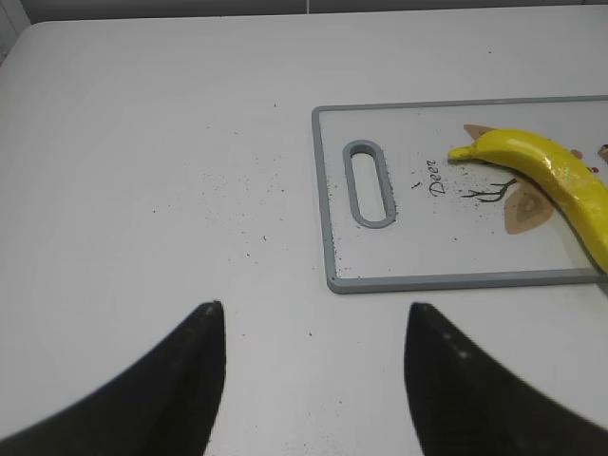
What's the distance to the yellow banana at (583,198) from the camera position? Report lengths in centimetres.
39.3

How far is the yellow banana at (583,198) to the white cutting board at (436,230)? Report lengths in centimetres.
12.2

